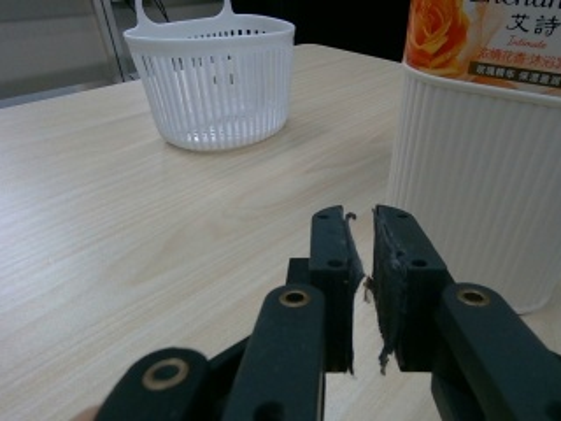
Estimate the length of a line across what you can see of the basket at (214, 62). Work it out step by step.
Real size ≈ 12.5 cm
Edge pixels: (139, 75), (290, 75)
Apparent size = 290 − 139 = 151 px
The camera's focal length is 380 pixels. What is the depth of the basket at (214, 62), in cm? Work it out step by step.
Distance from the camera = focal length × real size ÷ apparent size = 380 × 12.5 ÷ 151 = 31.5 cm
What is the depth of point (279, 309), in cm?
6.7
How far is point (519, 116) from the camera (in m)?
0.157
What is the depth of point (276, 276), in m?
0.219
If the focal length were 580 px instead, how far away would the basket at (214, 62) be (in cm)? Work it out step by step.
Distance from the camera = focal length × real size ÷ apparent size = 580 × 12.5 ÷ 151 = 48.0 cm
